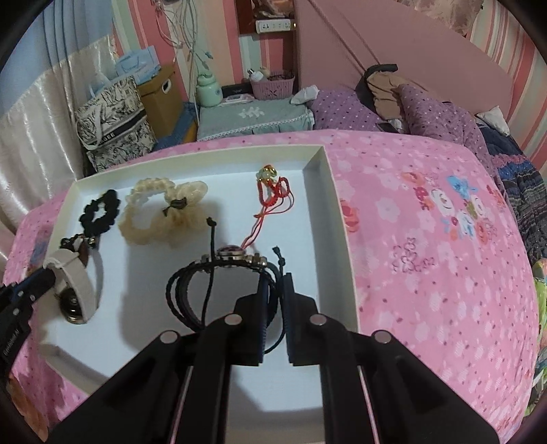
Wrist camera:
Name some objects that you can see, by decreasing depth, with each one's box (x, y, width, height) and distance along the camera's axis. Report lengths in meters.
1. pink plastic basket: [251, 71, 44, 29]; 0.782 m
2. green bottle: [196, 71, 27, 36]; 0.771 m
3. purple pillow: [309, 89, 73, 42]; 0.673 m
4. cardboard box: [138, 64, 45, 74]; 0.627 m
5. black and white bag: [76, 76, 80, 96]; 0.473 m
6. red string bracelet: [241, 165, 53, 84]; 0.195 m
7. beige hair scrunchie: [118, 178, 90, 67]; 0.168 m
8. white shallow box: [37, 145, 320, 299]; 0.115 m

